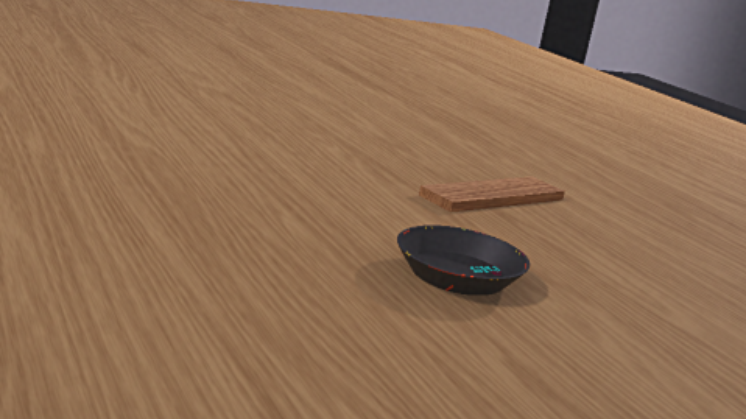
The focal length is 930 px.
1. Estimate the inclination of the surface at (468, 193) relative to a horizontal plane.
2 degrees
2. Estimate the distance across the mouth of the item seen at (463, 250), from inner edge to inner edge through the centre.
6.2 centimeters
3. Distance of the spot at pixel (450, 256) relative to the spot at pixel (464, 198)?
9.0 centimeters
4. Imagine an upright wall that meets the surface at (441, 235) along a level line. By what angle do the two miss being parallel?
36 degrees
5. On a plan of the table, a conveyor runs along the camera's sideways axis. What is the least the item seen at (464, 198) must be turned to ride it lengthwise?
38 degrees
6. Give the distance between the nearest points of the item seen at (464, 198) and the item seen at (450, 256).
6.3 centimeters
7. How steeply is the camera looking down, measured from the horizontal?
19 degrees
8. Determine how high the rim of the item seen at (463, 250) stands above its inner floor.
1.1 centimeters
